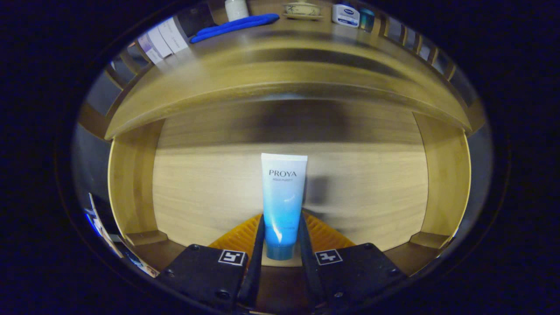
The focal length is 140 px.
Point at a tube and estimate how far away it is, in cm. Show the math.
Position in the image: (283, 197)
Edges: (263, 206), (302, 206)
Size in pixels = 302 - 263 = 39 px
True size ≈ 3.4 cm
Depth = focal length · true size / size in pixels = 140 · 3.4 / 39 = 12.2 cm
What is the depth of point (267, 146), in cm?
16.4
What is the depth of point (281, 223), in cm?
11.3
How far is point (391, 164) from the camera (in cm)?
14.6
